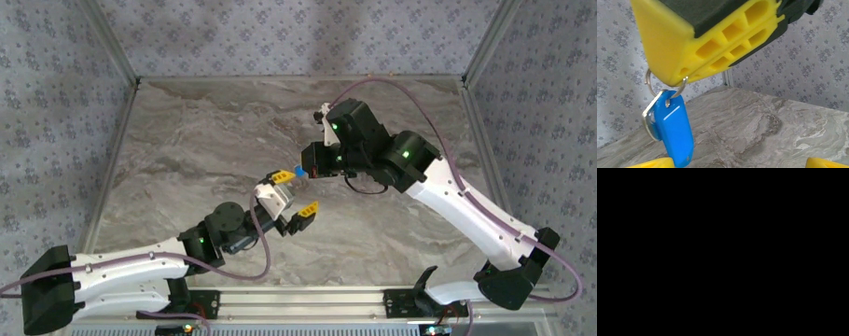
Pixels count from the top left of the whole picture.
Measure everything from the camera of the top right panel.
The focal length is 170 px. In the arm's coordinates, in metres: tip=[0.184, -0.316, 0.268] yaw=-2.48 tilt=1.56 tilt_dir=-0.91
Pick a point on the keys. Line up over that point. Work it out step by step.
Keys: at (674, 129)
Where the gripper would land: (739, 167)
Gap right in the image ≈ -0.029 m
Gap up in the image ≈ 0.000 m
Image right, in the arm's axes = (cos(yaw), sin(yaw)) = (cos(-2.48), sin(-2.48)) = (-0.789, -0.614)
Image up, in the arm's axes = (-sin(yaw), cos(yaw)) = (0.614, -0.789)
Move = gap right * image right + gap up * image up = -0.029 * (-0.789, -0.614) + 0.000 * (0.614, -0.789) = (0.023, 0.018) m
Goal = tip + move = (0.184, -0.316) + (0.023, 0.018) = (0.207, -0.298) m
Distance to move = sqrt(0.023^2 + 0.018^2) = 0.029 m
Lined up already (within 0.02 m)? 0.029 >= 0.02, so no
